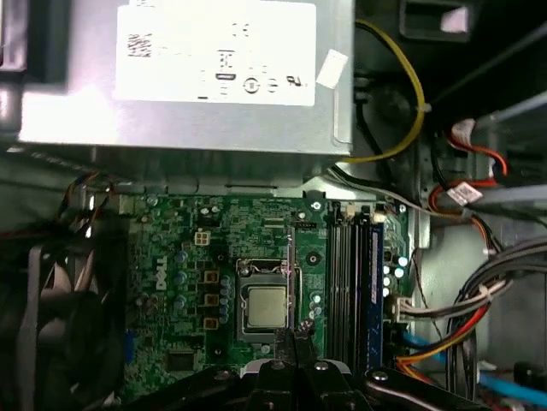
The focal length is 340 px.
[request] What's the camera depth reading for the surface at 177,42?
[reply] 13.3 cm
[request] Is the surface at 367,354 more than 40 cm from where the picture was taken? (Y/N)
[reply] N
[request] Need the camera-distance difference: the surface at 224,90 minus the surface at 384,369.
[reply] 2.5 cm
[request] Is the surface at 368,222 less than 40 cm out from the lens? (Y/N)
[reply] Y
